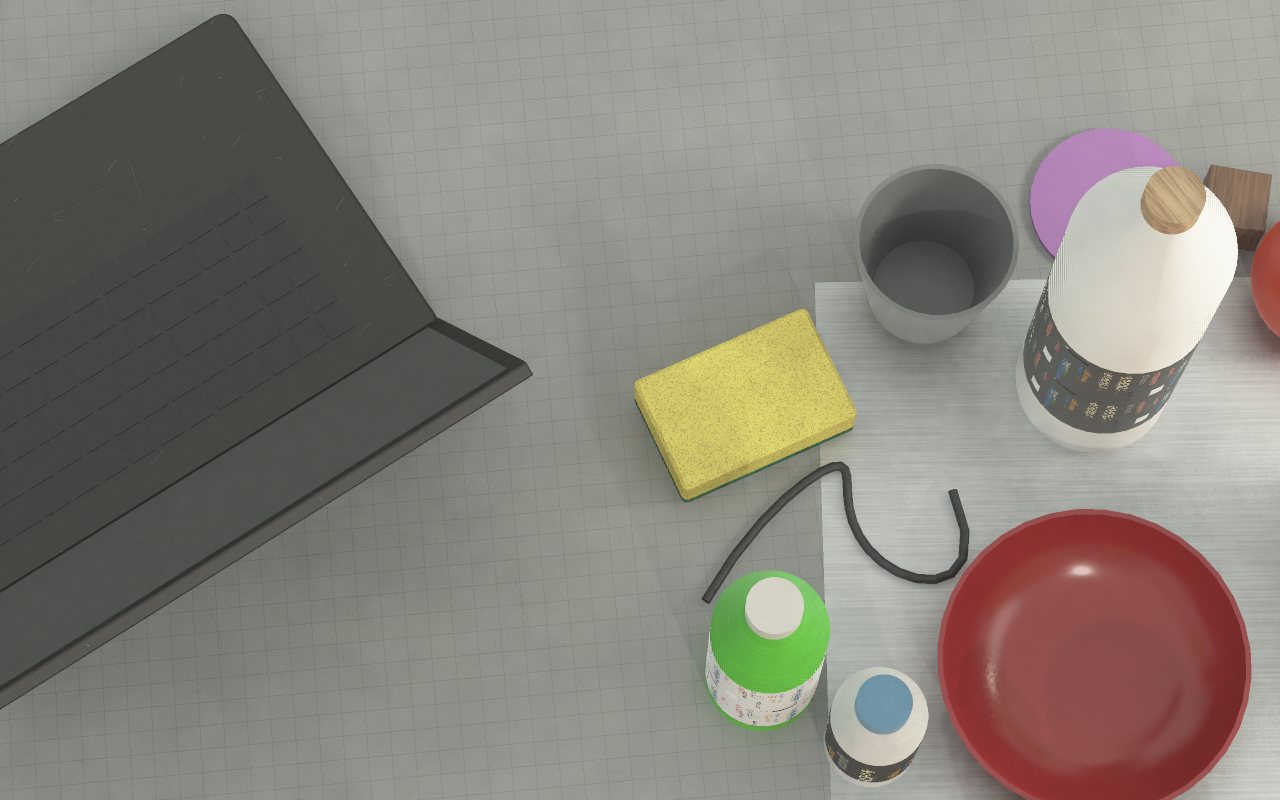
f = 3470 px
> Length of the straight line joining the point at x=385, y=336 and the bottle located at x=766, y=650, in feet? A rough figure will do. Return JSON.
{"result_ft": 1}
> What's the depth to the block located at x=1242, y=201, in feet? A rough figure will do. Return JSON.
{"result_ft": 7}
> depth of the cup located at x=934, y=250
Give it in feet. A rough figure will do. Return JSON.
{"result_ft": 7}
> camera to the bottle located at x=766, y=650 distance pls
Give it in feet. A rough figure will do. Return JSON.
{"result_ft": 6}
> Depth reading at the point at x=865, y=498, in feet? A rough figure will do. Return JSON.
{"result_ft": 6}
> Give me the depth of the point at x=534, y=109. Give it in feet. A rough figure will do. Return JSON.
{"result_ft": 7}
